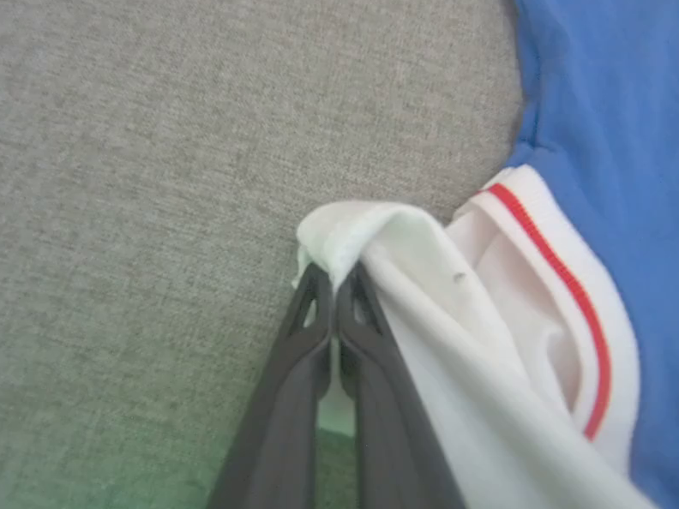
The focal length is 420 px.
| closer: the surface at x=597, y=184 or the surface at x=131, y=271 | the surface at x=131, y=271 |
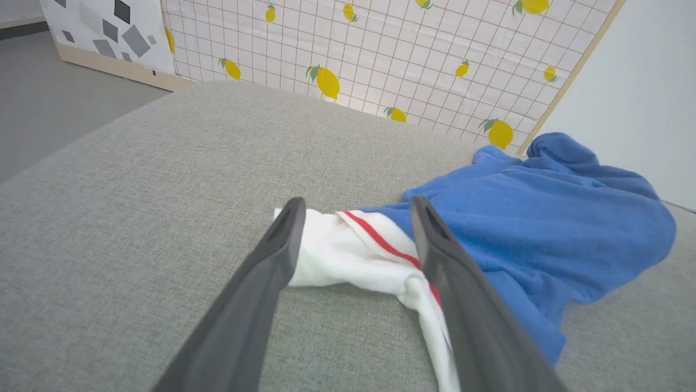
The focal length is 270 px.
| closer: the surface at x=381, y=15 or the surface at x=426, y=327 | the surface at x=426, y=327 |
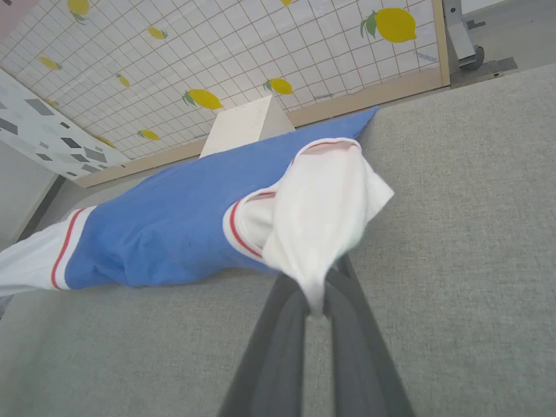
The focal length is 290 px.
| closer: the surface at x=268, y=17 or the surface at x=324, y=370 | the surface at x=324, y=370 |
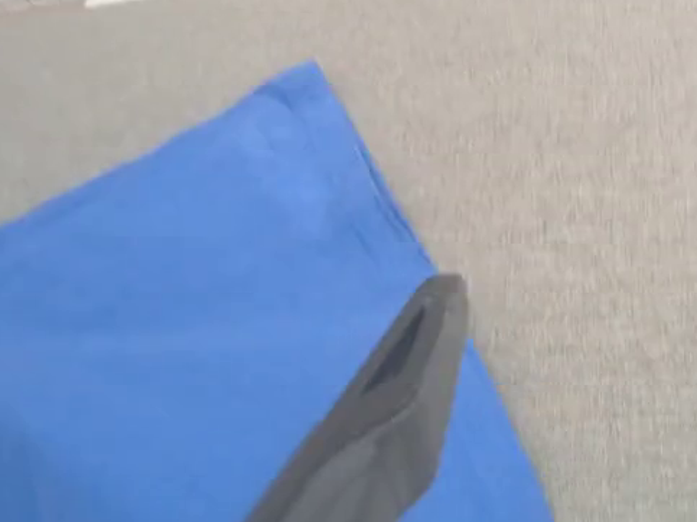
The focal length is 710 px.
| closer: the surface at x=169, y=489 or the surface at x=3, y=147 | the surface at x=169, y=489 |
